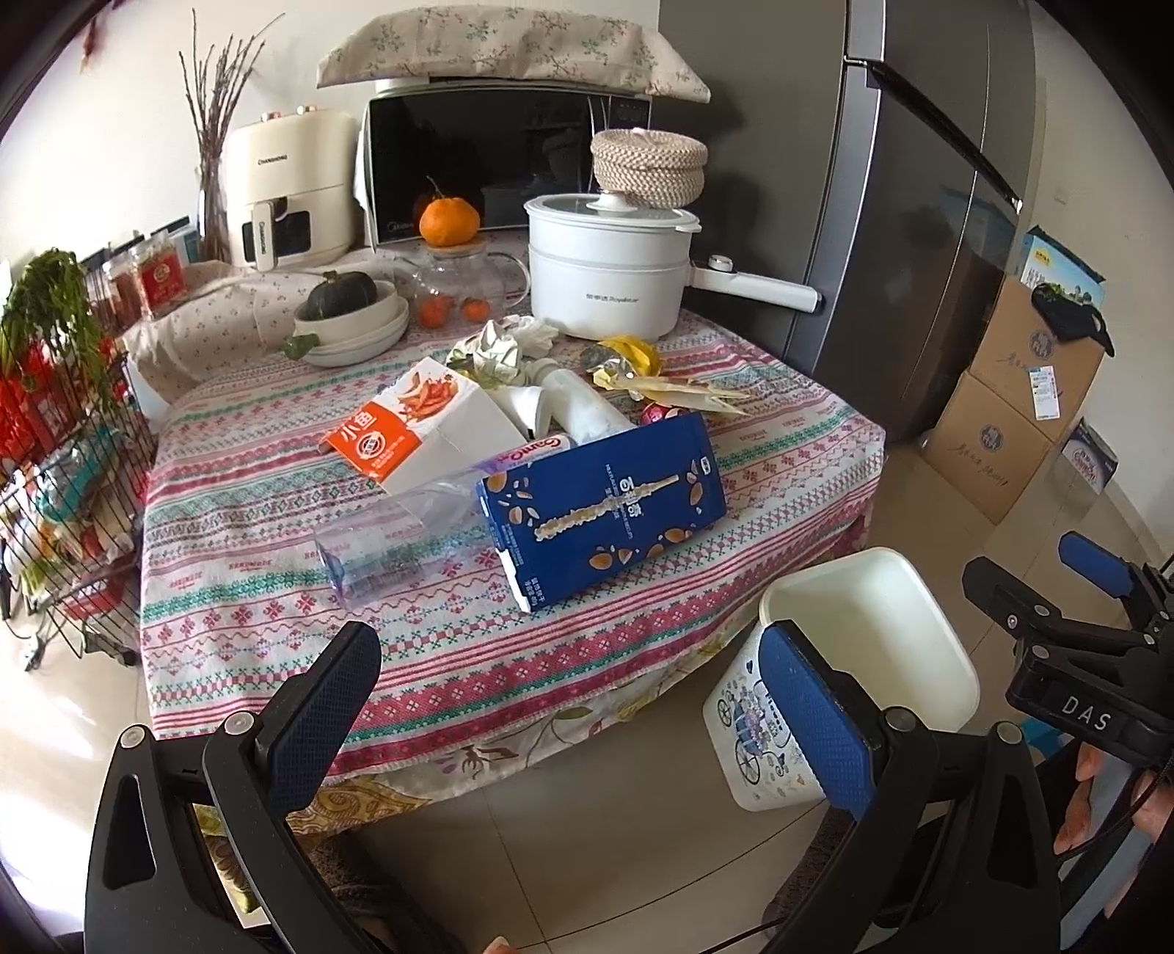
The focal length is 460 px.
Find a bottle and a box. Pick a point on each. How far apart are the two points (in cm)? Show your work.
Bottle: pixel (580, 409), depth ≈ 40.8 cm
Box: pixel (572, 518), depth ≈ 29.9 cm
Gap in the image plane ≈ 9.4 cm
Depth gap = 40.8 - 29.9 = 10.9 cm
Distance = √(gap in the image plane² + depth gap²) = √(9.4² + 10.9²) = 14.4 cm
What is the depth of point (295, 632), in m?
0.264
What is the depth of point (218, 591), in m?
0.273
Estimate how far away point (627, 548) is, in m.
0.314
